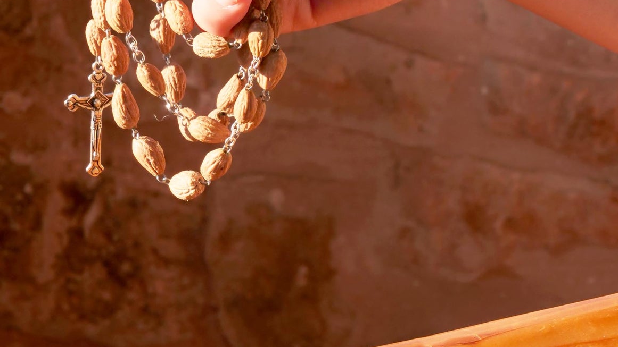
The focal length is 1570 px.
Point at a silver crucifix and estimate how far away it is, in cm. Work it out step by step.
Position in the image: (96, 114)
Edge pixels: (93, 62), (93, 176)
Apparent size = 176 - 62 = 114 px
Real size ≈ 3.9 cm
Depth = focal length · real size / apparent size = 1570 · 3.9 / 114 = 53.7 cm
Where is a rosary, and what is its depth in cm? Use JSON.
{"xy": [165, 28], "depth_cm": 54.2}
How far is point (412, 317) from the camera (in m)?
0.795
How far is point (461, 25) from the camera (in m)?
0.762
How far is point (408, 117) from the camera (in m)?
0.777
